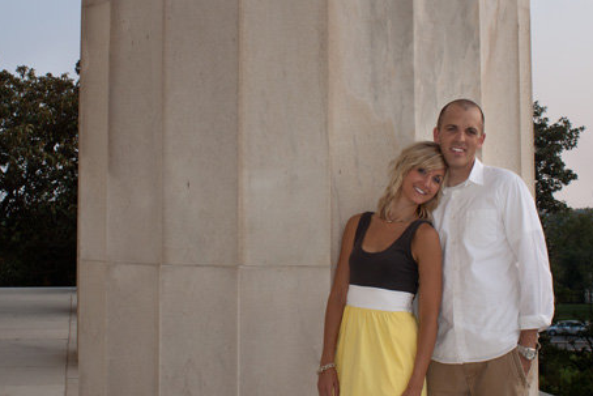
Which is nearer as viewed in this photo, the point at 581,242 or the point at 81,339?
the point at 81,339

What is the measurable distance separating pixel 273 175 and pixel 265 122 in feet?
0.98

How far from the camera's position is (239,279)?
14.6ft

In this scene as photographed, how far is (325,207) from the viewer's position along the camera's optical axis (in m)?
4.45

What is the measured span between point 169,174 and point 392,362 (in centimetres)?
170

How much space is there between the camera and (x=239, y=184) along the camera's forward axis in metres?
4.47

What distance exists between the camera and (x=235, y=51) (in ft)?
14.8

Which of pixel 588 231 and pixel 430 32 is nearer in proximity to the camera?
pixel 430 32

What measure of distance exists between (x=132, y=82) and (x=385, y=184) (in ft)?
5.41

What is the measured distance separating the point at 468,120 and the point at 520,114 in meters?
1.38

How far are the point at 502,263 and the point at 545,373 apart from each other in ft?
95.0

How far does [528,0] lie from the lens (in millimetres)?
5447

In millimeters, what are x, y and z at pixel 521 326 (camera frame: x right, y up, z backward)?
(1020, -580, -3695)

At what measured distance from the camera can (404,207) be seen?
3.87 m

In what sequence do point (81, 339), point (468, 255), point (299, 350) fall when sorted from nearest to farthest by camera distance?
point (468, 255) → point (299, 350) → point (81, 339)

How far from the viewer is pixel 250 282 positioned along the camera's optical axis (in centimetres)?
445

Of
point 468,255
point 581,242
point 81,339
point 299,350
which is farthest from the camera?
point 581,242

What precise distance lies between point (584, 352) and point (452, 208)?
34.3 meters

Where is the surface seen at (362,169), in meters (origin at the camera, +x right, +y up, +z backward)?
(0.36, 0.16, -4.51)

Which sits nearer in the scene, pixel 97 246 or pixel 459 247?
pixel 459 247

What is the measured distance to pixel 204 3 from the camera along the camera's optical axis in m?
4.58

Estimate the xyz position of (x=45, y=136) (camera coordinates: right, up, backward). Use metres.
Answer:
(-10.83, 2.65, -34.91)

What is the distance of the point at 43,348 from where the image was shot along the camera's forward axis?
39.5ft
